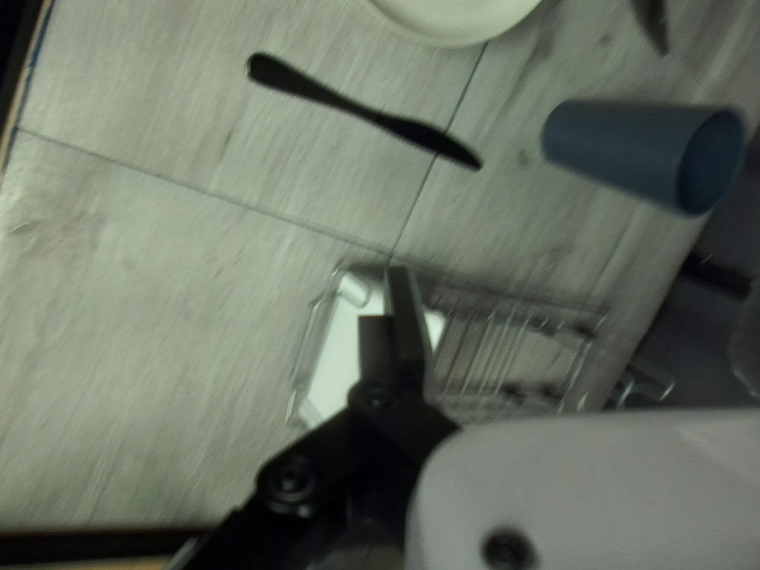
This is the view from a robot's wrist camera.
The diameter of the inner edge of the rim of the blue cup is 84 millimeters.
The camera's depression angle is 50 degrees.
